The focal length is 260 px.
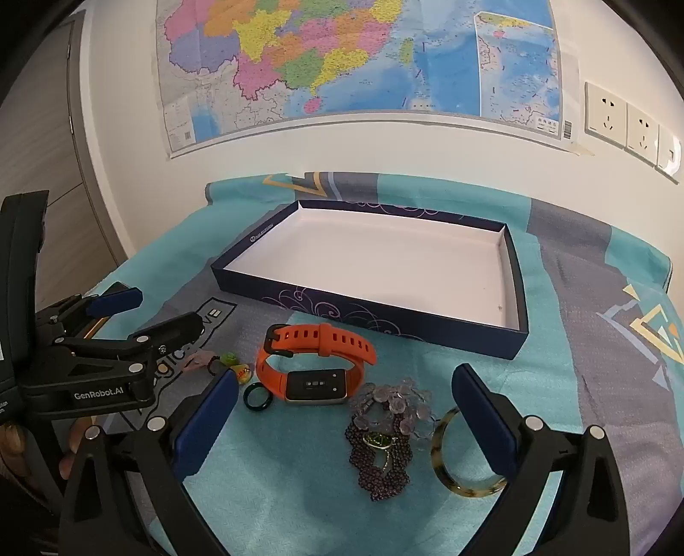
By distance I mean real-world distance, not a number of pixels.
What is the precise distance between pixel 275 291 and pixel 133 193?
1.077 m

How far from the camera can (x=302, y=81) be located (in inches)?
13.39

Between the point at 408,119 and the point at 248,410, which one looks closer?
the point at 248,410

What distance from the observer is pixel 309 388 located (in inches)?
6.45

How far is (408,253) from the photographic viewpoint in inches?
11.28

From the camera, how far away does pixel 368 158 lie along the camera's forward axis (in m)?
0.400

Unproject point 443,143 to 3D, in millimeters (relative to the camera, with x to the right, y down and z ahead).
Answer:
(154, -235, 333)

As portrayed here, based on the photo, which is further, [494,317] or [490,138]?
[490,138]

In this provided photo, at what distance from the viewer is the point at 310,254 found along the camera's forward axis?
11.94 inches

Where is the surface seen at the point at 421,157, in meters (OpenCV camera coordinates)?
(0.124, -0.220, 0.363)

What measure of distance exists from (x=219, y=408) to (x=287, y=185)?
1.543ft

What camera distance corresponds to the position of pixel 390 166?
1.293ft

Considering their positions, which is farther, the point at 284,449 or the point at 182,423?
the point at 284,449

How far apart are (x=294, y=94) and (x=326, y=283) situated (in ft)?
1.215

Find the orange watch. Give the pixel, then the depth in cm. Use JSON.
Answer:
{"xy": [316, 364], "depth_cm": 19.0}

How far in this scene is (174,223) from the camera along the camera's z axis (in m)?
0.756

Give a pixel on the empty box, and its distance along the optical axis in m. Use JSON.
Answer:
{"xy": [385, 261], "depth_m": 0.279}

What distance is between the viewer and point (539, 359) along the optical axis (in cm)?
16.1

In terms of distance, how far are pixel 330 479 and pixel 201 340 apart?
167mm
